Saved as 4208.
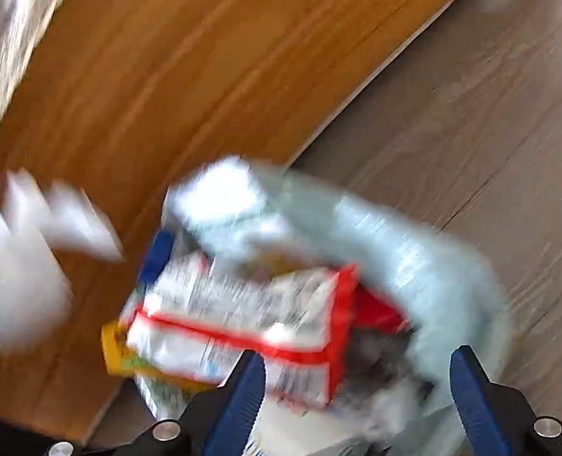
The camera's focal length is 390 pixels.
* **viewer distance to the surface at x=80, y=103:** 28 cm.
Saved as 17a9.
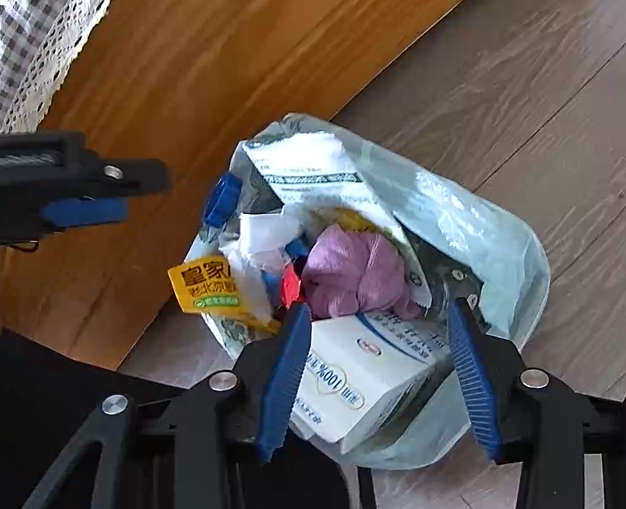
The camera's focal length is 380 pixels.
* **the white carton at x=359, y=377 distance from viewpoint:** 23 cm.
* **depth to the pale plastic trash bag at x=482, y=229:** 22 cm.
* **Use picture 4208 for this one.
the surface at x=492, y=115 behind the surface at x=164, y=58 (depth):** 8 cm.
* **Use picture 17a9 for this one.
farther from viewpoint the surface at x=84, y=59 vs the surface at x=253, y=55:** The surface at x=253, y=55.
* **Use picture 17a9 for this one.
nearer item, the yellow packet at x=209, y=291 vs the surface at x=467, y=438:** The yellow packet at x=209, y=291.
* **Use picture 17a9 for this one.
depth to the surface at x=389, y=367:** 24 cm.
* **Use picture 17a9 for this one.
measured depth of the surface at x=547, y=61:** 37 cm.
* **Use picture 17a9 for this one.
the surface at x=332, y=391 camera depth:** 22 cm.
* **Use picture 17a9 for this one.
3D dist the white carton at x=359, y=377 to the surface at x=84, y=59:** 31 cm.
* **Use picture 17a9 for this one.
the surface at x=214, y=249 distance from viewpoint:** 35 cm.
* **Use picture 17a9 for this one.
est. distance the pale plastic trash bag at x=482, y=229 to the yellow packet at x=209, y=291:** 22 cm.
